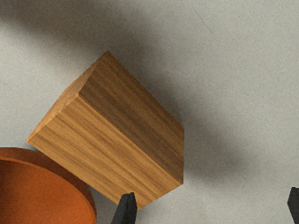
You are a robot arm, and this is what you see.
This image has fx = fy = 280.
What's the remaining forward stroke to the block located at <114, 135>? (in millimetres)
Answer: 53
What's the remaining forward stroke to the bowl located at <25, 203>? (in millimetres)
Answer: 121
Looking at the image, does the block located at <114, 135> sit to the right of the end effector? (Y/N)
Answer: N
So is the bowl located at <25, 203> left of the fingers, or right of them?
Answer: left
